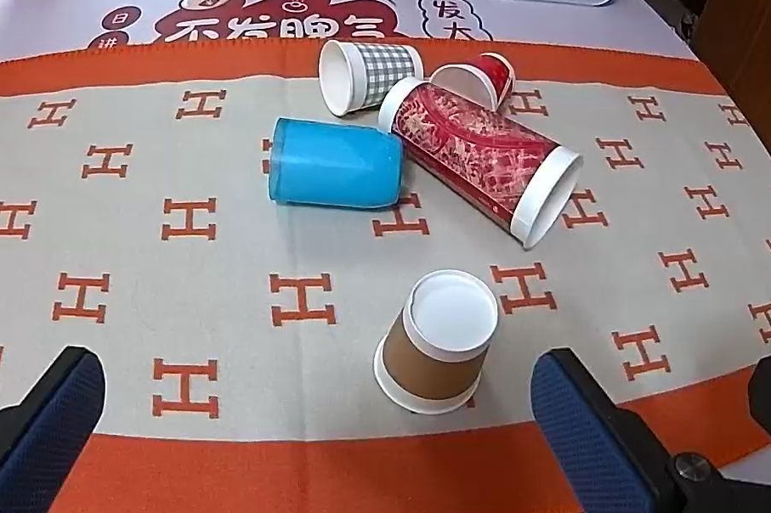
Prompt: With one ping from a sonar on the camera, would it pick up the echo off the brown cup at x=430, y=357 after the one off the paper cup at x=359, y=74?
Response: no

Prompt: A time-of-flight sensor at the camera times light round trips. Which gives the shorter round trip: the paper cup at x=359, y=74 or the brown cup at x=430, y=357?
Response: the brown cup

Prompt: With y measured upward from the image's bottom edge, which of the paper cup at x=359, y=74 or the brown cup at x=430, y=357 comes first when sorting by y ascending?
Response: the brown cup

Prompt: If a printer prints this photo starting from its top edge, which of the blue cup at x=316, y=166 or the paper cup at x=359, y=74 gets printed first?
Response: the paper cup

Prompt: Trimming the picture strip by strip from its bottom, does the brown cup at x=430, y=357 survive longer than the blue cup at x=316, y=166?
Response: no

